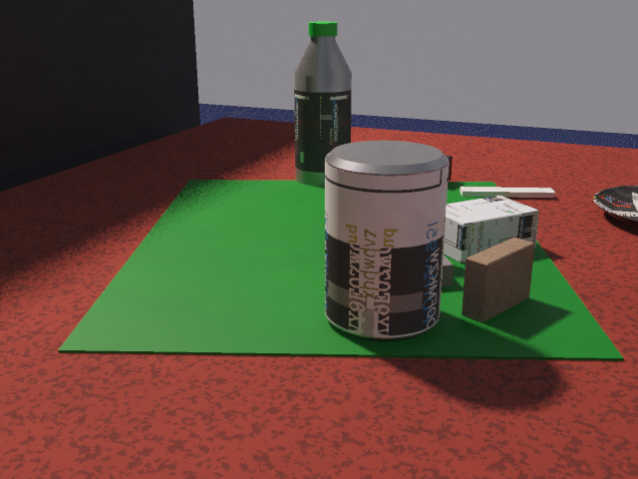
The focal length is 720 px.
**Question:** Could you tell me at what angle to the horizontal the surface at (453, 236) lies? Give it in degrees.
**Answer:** approximately 90°

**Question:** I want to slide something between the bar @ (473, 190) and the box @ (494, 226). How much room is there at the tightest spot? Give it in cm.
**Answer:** approximately 10.6cm

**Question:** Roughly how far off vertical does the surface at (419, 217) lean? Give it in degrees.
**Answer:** approximately 0°

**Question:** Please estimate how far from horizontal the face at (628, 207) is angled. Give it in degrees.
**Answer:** approximately 1°

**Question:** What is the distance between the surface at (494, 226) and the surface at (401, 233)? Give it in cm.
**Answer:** approximately 17.6cm

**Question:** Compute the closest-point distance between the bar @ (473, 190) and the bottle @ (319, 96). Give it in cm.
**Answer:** approximately 12.1cm

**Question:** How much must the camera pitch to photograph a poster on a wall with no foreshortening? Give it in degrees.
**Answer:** approximately 20°

